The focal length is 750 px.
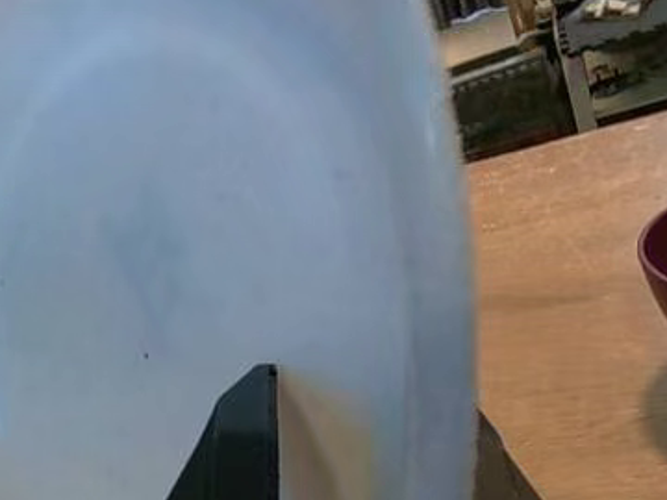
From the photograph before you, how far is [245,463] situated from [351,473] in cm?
1.7

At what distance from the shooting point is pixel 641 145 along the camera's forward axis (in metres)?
0.583

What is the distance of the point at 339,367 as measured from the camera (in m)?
0.092

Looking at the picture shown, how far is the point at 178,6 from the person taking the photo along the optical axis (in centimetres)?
10.2

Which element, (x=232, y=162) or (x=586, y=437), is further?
(x=586, y=437)

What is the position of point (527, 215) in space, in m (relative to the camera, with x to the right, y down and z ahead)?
(0.133, -0.023, 0.538)

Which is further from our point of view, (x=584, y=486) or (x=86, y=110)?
(x=584, y=486)

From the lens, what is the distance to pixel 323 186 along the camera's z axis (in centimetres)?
9.2

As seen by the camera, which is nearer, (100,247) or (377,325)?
(377,325)

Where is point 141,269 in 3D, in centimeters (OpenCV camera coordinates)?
(-3.0, 0.3, 11.7)

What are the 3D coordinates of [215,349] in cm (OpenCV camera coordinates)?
(-1.7, 1.5, 10.8)

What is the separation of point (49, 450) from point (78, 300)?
3.0 cm

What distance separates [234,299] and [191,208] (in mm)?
15

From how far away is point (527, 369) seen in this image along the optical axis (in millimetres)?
384

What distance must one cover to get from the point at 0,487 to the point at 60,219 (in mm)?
54

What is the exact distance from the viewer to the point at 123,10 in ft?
0.354

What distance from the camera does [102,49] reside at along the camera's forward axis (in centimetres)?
11.3

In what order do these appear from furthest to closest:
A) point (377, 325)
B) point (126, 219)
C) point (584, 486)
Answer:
point (584, 486) → point (126, 219) → point (377, 325)

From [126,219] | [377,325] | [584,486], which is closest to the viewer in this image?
[377,325]

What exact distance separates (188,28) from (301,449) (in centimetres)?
5.9

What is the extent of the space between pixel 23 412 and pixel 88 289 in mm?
32

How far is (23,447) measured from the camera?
0.136 metres

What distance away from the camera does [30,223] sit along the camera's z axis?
0.130 meters
